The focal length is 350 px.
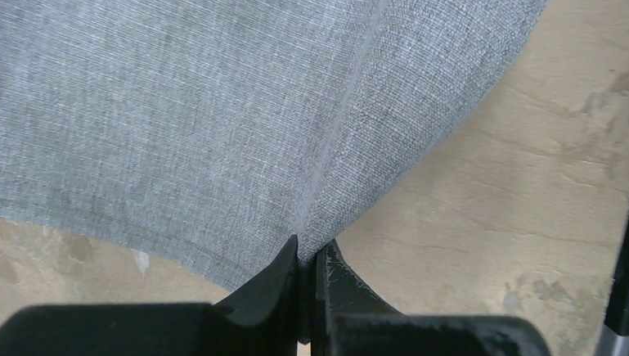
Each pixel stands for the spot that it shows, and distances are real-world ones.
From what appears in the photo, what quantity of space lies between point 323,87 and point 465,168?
85 millimetres

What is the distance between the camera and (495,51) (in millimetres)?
120

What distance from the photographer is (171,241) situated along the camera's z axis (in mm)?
178

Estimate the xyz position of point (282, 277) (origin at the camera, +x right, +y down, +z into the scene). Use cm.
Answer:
(-0.9, 2.8, 9.9)

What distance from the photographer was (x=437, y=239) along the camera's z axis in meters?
0.184

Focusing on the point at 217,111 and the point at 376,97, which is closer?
the point at 376,97

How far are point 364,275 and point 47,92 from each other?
0.562 ft

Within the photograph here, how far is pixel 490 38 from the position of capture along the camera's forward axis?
118 mm

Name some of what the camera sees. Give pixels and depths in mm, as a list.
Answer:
- tabletop [512, 230]: 185 mm
- napkin [226, 107]: 161 mm

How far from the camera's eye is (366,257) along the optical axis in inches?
7.25

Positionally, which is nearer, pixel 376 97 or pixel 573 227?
pixel 376 97

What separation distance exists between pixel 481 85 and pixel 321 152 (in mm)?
67

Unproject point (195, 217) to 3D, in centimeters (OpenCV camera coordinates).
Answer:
(-6.0, 2.0, 17.9)

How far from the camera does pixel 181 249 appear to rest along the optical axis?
0.179m

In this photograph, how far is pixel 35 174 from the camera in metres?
0.165

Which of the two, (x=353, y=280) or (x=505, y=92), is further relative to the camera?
(x=505, y=92)

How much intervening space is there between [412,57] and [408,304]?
134 millimetres

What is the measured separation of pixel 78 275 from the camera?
0.582 feet
